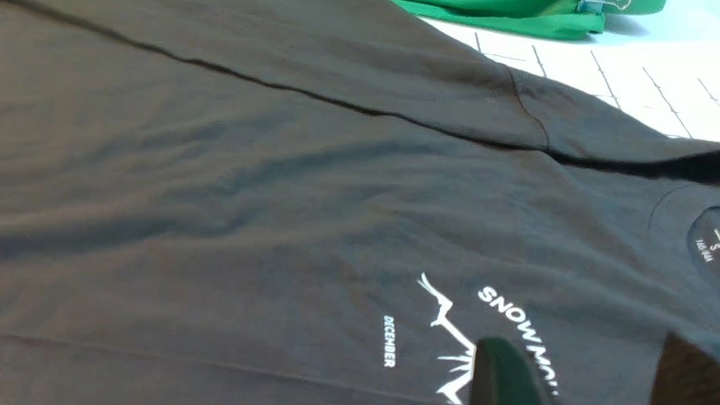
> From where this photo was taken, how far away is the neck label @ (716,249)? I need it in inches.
16.7 inches
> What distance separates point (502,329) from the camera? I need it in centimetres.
34.2 centimetres
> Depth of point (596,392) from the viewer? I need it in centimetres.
32.3 centimetres
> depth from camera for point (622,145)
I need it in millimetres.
478 millimetres
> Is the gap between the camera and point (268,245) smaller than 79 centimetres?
Yes
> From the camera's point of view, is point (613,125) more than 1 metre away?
No
